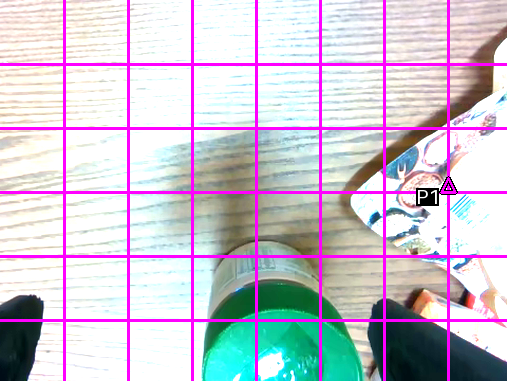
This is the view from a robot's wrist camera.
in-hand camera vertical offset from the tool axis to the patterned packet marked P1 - Up by 4 mm
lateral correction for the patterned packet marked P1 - Right
